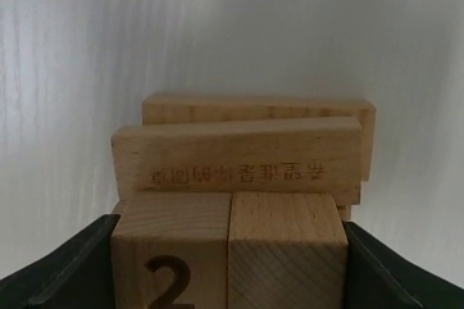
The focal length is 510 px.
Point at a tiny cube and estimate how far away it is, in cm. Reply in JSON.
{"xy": [168, 240], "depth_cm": 12.7}
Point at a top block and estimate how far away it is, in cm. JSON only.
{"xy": [282, 154], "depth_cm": 14.7}
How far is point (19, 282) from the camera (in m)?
0.098
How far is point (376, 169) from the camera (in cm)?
17.6
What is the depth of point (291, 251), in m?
0.124
